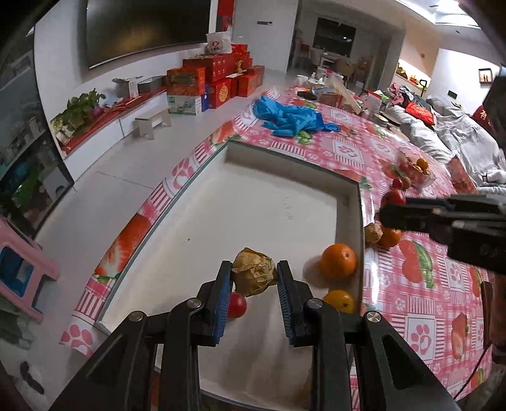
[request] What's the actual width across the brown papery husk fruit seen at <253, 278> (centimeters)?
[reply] The span of the brown papery husk fruit seen at <253, 278> from edge to edge is 2.6 cm.
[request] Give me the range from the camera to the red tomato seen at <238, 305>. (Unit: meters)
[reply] From the viewpoint of this photo, the red tomato seen at <238, 305> is 0.151 m away.
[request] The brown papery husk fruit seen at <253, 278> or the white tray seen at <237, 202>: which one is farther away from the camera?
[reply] Looking at the brown papery husk fruit seen at <253, 278> and the white tray seen at <237, 202>, the one further back is the white tray.
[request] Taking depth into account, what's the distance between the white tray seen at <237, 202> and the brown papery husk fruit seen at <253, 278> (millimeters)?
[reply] distance from the white tray seen at <237, 202> to the brown papery husk fruit seen at <253, 278> is roughly 155 mm
